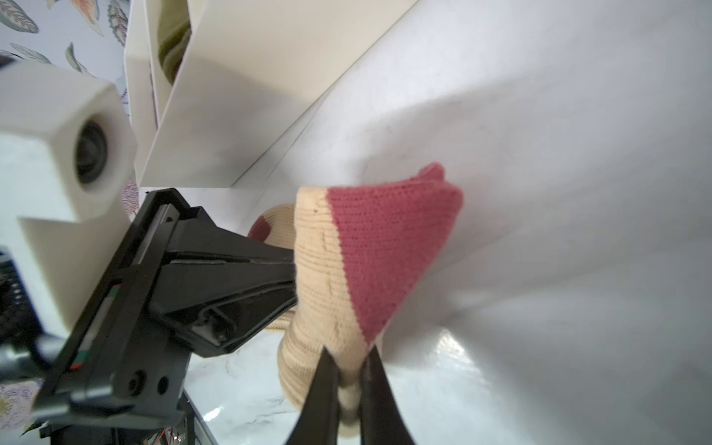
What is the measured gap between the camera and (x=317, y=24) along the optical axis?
0.102 meters

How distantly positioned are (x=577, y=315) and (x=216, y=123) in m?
0.180

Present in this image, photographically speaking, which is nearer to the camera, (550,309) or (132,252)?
(550,309)

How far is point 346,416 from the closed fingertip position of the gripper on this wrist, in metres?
0.020

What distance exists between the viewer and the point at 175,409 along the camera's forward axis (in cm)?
11.9

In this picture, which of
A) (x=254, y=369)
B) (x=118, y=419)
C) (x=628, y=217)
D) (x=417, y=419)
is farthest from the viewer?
(x=254, y=369)

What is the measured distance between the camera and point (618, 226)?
70mm

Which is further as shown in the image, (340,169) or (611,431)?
(340,169)

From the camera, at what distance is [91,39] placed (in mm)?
569

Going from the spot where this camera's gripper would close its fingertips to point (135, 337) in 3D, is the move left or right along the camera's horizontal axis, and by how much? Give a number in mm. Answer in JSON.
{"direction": "left", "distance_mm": 79}

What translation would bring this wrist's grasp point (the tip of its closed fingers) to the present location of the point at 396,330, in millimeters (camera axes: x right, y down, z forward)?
(25, 4, 27)

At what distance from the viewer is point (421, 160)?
0.107m

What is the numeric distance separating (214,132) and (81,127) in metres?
0.090

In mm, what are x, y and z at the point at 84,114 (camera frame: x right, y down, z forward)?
(-71, -24, 67)

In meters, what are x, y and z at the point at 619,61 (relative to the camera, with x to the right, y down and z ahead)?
(0.075, -0.038, 0.068)

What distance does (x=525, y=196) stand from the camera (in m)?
0.084

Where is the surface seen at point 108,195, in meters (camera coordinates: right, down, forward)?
(-0.076, -0.004, 0.079)

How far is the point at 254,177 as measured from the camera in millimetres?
207

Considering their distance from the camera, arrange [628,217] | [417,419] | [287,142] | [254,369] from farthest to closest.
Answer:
[254,369] → [287,142] → [417,419] → [628,217]

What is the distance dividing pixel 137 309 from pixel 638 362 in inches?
6.52

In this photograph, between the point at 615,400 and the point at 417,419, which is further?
the point at 417,419

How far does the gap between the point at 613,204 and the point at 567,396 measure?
0.191 feet

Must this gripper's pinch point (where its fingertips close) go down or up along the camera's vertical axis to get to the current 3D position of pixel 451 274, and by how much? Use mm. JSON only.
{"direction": "up", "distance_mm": 26}

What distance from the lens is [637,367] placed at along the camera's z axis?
0.069m

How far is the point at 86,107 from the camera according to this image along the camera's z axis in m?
0.067

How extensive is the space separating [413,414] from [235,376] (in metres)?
0.206

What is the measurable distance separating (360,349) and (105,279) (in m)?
0.115
